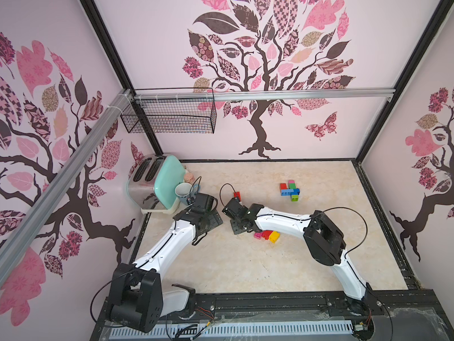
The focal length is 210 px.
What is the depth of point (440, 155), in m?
0.741
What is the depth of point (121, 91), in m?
0.871
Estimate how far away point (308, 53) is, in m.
0.829
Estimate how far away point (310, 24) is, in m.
0.755
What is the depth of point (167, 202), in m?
0.943
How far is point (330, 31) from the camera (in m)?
0.777
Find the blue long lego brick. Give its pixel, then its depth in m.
(290, 191), 1.057 m
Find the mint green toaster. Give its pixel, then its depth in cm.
(151, 182), 89.4 cm
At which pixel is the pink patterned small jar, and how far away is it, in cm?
(188, 178), 101.0 cm
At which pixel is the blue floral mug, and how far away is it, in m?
(185, 190), 1.006 m
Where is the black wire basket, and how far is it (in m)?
(193, 110), 0.960 m
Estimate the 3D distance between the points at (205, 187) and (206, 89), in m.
0.489
